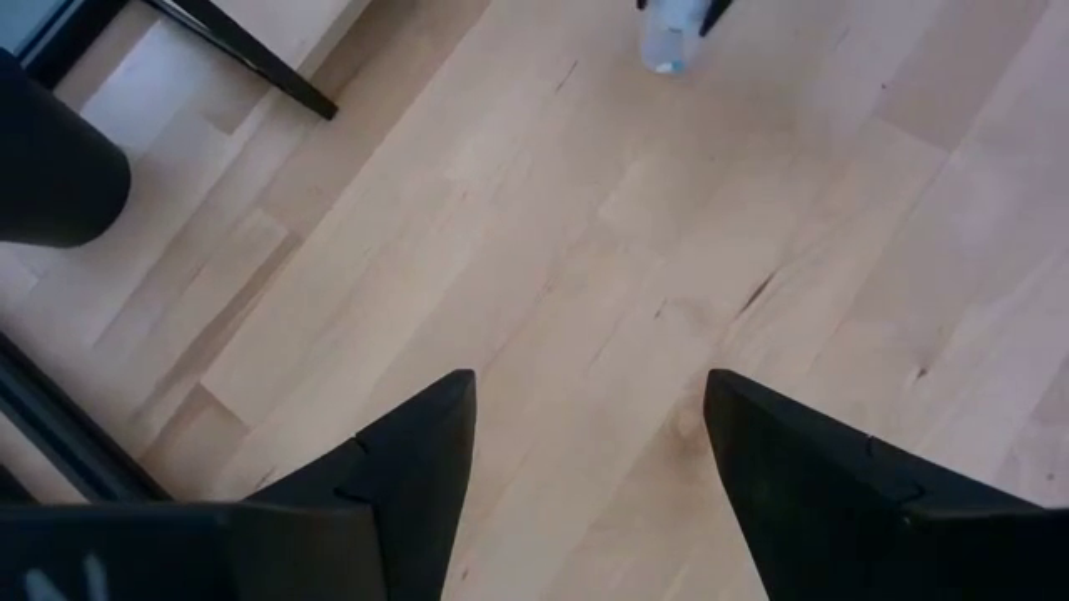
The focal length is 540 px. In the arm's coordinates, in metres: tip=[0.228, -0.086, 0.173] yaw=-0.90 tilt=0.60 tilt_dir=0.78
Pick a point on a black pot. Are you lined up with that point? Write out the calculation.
Black pot: at (64, 167)
Going straight down, the gripper lands at: (587, 427)
Gap right in the picture ≈ -0.302 m
Gap up in the picture ≈ 0.148 m
Picture right, in the arm's axes = (cos(yaw), sin(yaw)) = (cos(-0.90), sin(-0.90)) = (0.622, -0.783)
Picture up, in the arm's axes = (-sin(yaw), cos(yaw)) = (0.783, 0.622)
Move = gap right × picture right + gap up × picture up = -0.302 × (0.622, -0.783) + 0.148 × (0.783, 0.622) = (-0.072, 0.329) m
Goal = tip + move = (0.228, -0.086) + (-0.072, 0.329) = (0.156, 0.243) m
Length of the move = √((-0.072)² + 0.329²) = 0.337 m
Lined up (within 0.02 m)? 0.337 ≥ 0.02, so no
